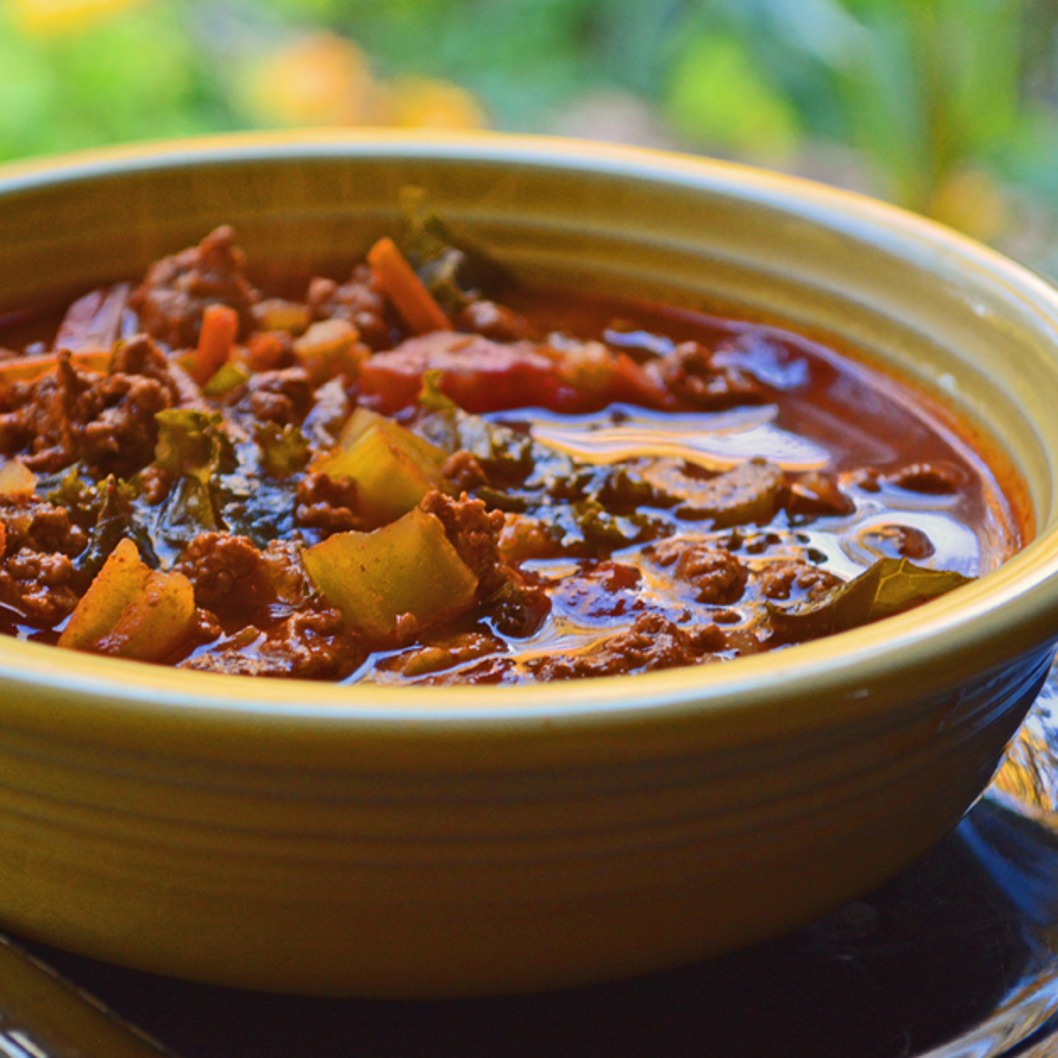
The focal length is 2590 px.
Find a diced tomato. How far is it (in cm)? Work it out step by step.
Pixel: (469, 374)
Endpoints: (361, 366), (600, 403)
Size in the image = sqrt((600 - 361)^2 + (403 - 366)^2) = 242 px
Real size ≈ 2.5 cm
Distance = focal length * real size / size in the image = 2590 * 2.5 / 242 = 26.8 cm
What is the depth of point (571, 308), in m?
0.293
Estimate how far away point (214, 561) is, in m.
0.227
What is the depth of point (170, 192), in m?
0.289
